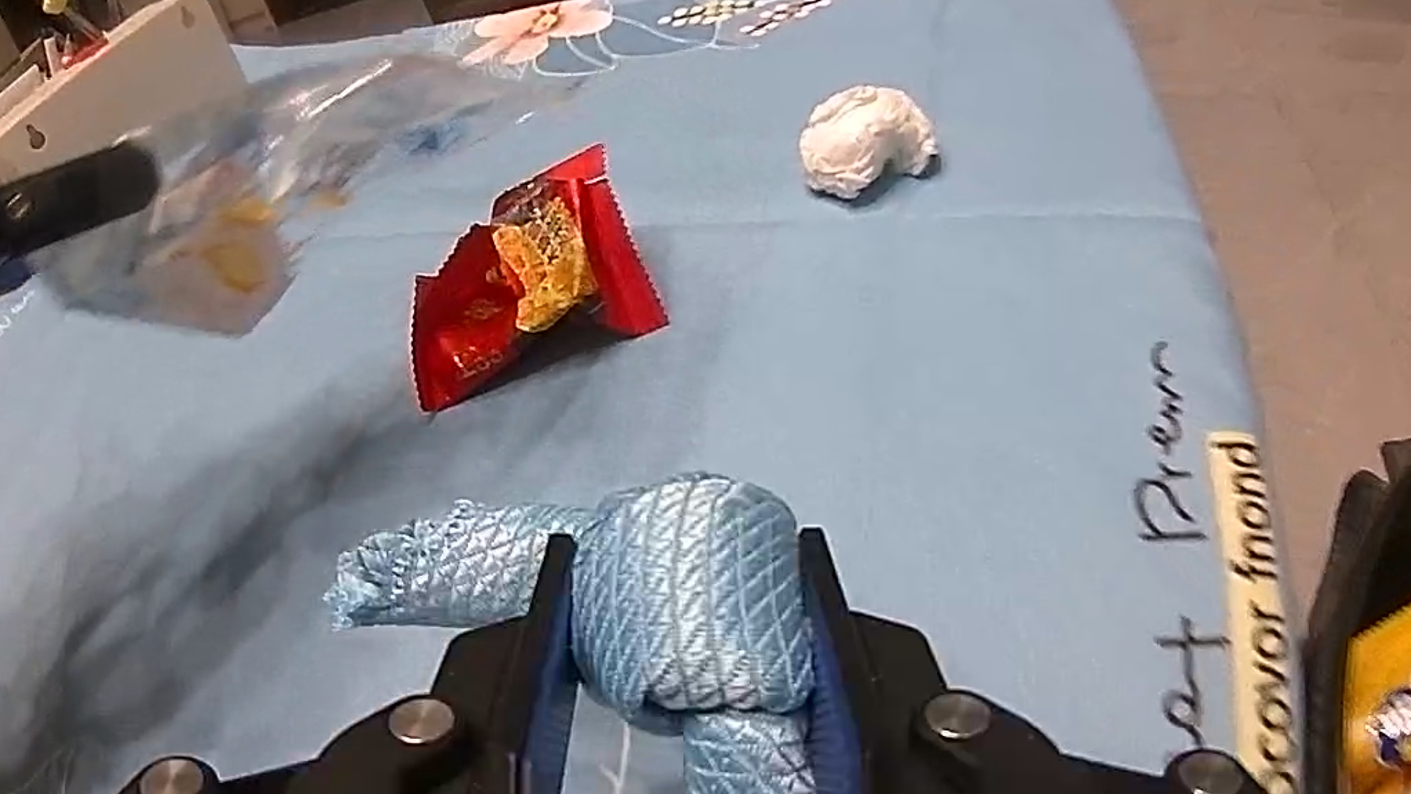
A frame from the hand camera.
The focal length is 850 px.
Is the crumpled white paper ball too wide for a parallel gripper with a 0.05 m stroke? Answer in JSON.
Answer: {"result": false}
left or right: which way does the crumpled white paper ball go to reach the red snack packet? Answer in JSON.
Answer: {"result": "left"}
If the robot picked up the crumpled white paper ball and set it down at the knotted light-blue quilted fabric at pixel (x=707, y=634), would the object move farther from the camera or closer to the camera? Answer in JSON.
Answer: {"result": "closer"}
